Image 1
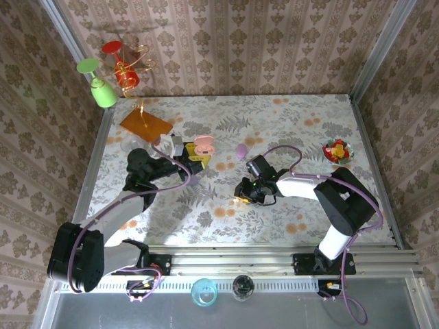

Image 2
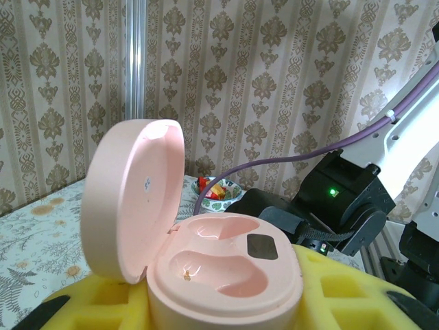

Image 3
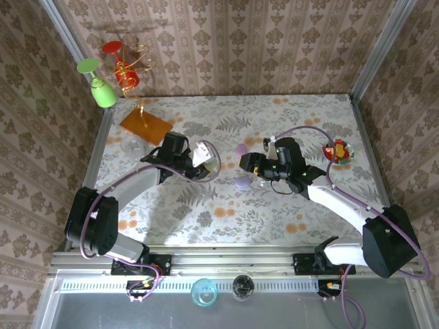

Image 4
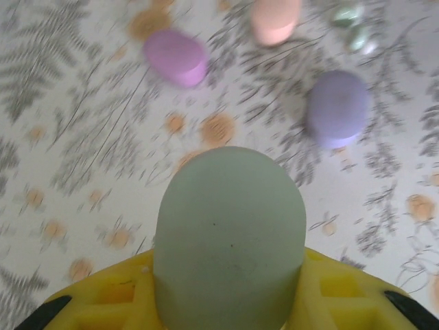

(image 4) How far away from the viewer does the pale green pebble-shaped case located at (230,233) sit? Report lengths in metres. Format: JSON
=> {"value_m": 0.067}
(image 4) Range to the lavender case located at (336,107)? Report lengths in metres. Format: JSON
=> {"value_m": 0.191}
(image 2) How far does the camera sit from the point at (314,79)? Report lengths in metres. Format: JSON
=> {"value_m": 0.685}
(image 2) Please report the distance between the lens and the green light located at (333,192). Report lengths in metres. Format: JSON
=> {"value_m": 0.269}
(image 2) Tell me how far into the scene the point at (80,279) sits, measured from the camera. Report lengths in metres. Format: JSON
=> {"value_m": 0.415}
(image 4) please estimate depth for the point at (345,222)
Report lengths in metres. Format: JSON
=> {"value_m": 0.191}
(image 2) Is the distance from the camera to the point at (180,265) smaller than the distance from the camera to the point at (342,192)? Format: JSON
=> {"value": true}
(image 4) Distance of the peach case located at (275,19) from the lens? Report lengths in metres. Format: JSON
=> {"value_m": 0.225}
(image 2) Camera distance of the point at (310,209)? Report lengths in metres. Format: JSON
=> {"value_m": 0.289}
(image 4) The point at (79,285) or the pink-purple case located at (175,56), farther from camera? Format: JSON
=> {"value": "pink-purple case located at (175,56)"}
